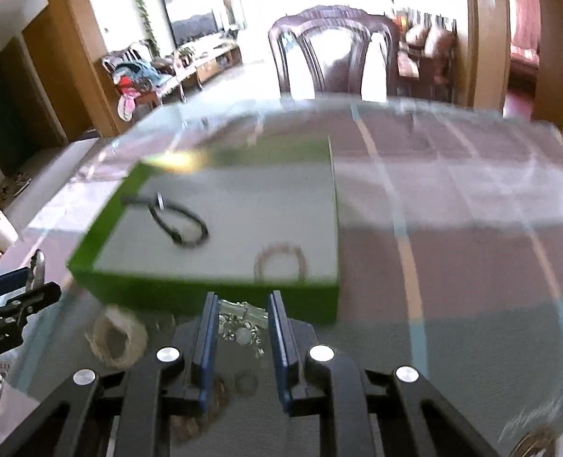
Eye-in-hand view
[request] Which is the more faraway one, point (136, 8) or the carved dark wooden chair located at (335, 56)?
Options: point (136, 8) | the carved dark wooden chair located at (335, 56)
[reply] point (136, 8)
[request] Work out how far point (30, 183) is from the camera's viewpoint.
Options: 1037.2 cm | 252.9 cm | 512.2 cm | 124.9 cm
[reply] 252.9 cm
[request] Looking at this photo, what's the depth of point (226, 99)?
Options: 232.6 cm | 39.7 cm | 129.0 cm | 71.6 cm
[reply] 71.6 cm
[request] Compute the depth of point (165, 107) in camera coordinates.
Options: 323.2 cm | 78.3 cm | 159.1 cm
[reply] 78.3 cm
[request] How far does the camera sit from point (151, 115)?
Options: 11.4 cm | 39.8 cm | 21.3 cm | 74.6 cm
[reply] 74.6 cm
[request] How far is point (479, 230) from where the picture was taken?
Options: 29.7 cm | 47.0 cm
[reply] 29.7 cm
